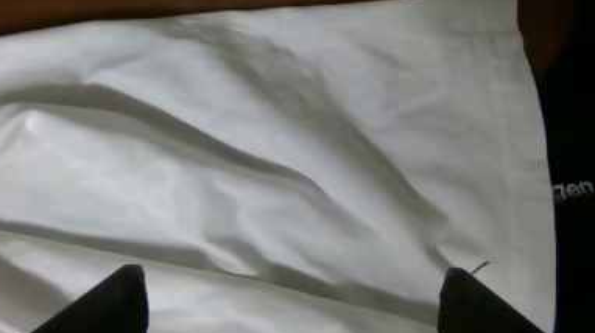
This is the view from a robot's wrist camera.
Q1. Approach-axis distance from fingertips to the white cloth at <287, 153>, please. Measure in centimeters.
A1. 16.3 cm

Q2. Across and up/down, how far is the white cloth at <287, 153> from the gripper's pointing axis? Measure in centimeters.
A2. left by 0.5 cm / down by 5.4 cm

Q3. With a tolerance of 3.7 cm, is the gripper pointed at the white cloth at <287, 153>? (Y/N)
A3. N

